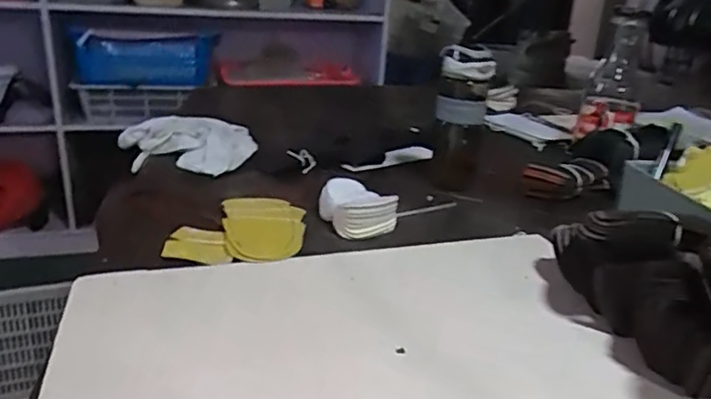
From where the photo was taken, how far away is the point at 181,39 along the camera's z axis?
84.70 inches

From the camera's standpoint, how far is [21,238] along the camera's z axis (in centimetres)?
213.7

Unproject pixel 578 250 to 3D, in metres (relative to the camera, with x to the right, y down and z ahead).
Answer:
(0.240, 0.055, 0.631)

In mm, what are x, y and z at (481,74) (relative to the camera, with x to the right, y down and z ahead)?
(200, -198, 926)

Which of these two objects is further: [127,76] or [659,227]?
[127,76]

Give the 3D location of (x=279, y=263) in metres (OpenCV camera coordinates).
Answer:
(-0.088, 0.074, 0.677)

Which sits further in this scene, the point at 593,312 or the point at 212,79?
the point at 212,79

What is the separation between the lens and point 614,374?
1.760ft

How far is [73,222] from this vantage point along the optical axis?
2.268 metres

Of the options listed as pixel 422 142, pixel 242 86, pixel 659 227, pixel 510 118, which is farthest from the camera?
pixel 242 86

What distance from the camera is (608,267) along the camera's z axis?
0.595m

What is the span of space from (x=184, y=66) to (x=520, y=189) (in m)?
1.545

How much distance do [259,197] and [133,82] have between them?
153.5 cm

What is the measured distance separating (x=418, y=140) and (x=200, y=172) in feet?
1.579

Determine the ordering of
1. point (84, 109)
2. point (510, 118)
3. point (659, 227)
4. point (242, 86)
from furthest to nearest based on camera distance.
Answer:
point (84, 109), point (242, 86), point (510, 118), point (659, 227)

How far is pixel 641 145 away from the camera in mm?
1067

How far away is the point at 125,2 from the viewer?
2105 mm

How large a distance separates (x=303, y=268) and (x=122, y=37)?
1766mm

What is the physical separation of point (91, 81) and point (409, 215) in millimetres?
1706

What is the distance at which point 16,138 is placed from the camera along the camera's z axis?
7.032 feet

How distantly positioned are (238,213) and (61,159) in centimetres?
169.5

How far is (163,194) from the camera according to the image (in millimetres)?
891

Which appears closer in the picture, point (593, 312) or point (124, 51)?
point (593, 312)
